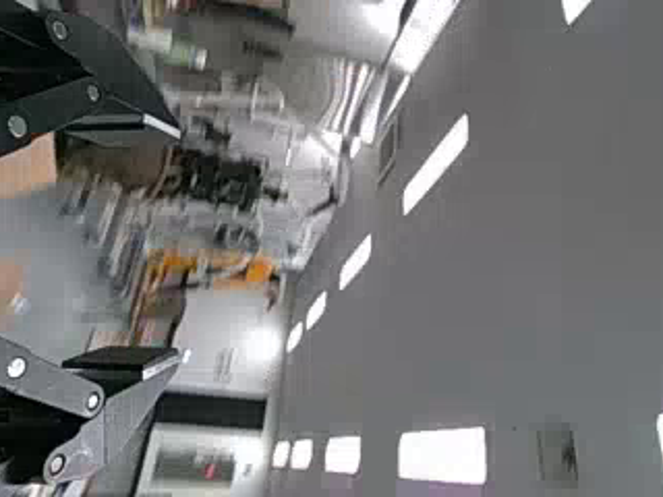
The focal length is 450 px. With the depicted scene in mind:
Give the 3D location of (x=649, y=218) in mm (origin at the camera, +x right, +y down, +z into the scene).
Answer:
(1334, -127, 1756)

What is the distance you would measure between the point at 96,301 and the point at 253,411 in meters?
6.478

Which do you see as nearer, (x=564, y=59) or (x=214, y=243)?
(x=564, y=59)

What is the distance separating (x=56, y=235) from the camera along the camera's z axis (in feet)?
9.994

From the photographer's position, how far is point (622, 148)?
1.966m

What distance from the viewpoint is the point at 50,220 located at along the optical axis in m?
2.912

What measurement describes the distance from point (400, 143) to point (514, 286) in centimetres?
308.9

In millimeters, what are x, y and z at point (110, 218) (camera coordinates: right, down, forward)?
(-1809, -250, 3864)

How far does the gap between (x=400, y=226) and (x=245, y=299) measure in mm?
6595

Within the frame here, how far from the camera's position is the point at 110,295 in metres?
4.595

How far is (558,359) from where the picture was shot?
213.6 centimetres

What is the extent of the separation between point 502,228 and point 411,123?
255.6 centimetres

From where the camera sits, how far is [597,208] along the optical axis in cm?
206.2

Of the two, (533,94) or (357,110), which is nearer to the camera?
(533,94)

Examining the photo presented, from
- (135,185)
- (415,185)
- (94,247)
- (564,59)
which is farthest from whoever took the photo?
(415,185)

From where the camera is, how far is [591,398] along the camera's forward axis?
6.175 ft

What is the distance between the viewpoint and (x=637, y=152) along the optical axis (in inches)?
74.04

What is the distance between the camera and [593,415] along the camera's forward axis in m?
1.856

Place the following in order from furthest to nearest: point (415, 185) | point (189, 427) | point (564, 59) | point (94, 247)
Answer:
point (189, 427) → point (415, 185) → point (94, 247) → point (564, 59)

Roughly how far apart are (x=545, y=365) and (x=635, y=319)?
0.589 m

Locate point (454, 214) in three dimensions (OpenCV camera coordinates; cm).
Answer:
(101.0, -28.0, 358.2)

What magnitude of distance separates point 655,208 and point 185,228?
4510 millimetres

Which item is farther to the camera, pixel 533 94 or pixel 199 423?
pixel 199 423
